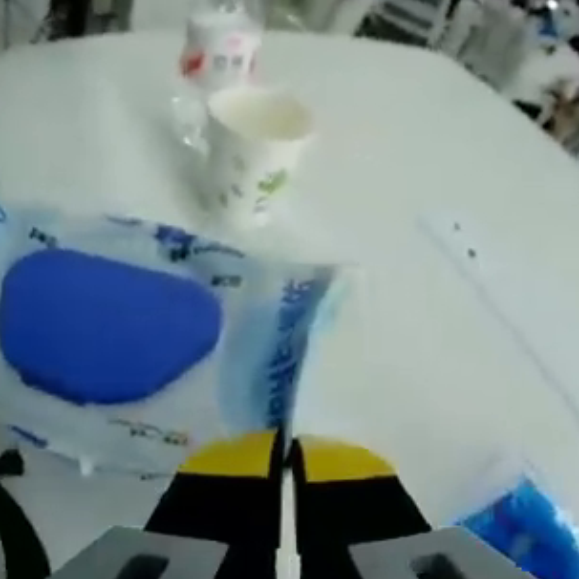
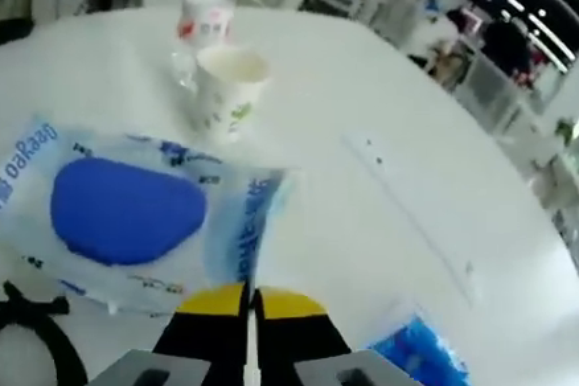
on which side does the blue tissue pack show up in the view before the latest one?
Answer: Left.
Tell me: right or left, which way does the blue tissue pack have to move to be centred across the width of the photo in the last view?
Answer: Right.
